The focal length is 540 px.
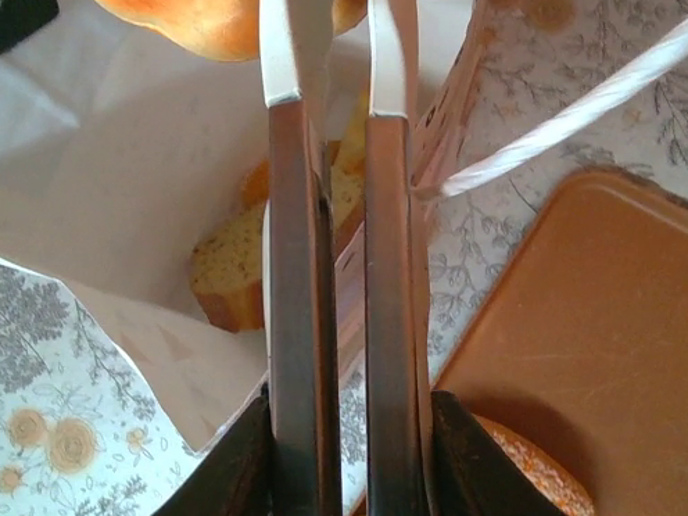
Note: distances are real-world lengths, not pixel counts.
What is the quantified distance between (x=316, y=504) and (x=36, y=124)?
15.9 centimetres

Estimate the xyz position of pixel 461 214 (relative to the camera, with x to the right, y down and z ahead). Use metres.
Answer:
(0.086, -0.032, 0.395)

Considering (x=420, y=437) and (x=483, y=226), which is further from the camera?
(x=483, y=226)

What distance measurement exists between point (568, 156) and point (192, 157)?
271 millimetres

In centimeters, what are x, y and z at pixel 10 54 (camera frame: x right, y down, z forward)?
(-10.0, -6.1, 15.8)

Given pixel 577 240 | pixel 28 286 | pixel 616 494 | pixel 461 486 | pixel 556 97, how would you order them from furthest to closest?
1. pixel 28 286
2. pixel 556 97
3. pixel 577 240
4. pixel 616 494
5. pixel 461 486

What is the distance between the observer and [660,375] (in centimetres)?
35.0

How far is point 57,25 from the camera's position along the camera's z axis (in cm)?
16.9

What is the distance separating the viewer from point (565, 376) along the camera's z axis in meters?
0.36

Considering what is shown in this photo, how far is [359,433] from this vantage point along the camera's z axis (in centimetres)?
37.5

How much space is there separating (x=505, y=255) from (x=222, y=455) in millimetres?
342

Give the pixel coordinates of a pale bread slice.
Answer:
[237, 279]

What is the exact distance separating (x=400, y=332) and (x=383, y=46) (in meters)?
0.05

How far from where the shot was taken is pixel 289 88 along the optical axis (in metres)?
0.09

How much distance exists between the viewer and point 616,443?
34.6 cm

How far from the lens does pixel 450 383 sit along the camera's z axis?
0.37m

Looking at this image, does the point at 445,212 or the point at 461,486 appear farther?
the point at 445,212

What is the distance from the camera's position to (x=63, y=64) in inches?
6.92
